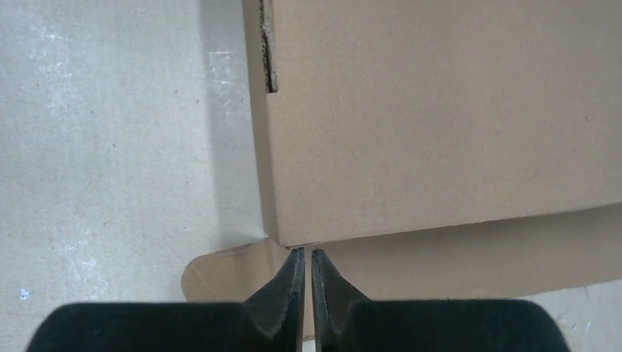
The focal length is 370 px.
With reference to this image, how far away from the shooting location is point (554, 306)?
9.54 inches

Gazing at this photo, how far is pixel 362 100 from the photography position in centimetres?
15.3

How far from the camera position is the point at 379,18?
15.6 centimetres

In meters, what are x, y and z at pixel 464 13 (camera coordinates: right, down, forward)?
(0.069, -0.073, 0.165)

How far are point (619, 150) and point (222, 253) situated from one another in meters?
0.209

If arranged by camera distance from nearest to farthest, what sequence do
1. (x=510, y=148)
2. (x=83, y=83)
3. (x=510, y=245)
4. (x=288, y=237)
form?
(x=288, y=237)
(x=510, y=148)
(x=83, y=83)
(x=510, y=245)

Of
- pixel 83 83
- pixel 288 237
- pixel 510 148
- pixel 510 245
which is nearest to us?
pixel 288 237

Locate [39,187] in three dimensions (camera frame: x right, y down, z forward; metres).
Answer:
(-0.134, 0.006, 0.180)

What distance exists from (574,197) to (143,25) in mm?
234

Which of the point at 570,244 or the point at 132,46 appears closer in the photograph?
the point at 132,46

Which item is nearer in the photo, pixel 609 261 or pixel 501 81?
pixel 501 81

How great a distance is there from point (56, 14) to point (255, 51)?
101 millimetres

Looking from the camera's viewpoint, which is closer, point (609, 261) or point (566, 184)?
point (566, 184)

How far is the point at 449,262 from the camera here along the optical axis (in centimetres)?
22.1

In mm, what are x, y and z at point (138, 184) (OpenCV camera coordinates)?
(-90, 4, 190)

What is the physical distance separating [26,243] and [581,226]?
32.9 cm

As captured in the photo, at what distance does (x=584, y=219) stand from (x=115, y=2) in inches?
12.42

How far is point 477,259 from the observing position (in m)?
0.226

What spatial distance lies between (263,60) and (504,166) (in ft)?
0.382

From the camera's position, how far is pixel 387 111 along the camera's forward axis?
6.12 inches

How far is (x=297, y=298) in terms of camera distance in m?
0.091

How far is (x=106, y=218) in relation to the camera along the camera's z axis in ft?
0.611

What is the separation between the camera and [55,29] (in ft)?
0.607
